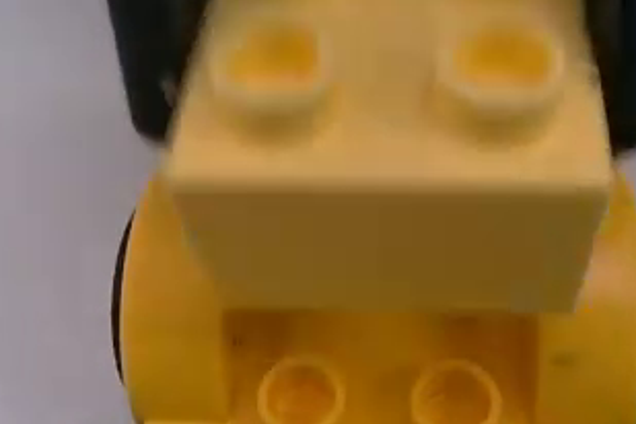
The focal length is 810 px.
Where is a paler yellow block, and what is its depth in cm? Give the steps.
Position in the image: (390, 128)
Edge pixels: (180, 102), (602, 102)
Apparent span = 602 − 180 = 422 px
Physical span ≈ 3.1 cm
Distance = focal length × physical span ÷ apparent span = 810 × 3.1 ÷ 422 = 6.0 cm
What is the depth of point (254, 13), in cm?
6.4
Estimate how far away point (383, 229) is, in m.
0.059
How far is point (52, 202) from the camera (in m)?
0.128
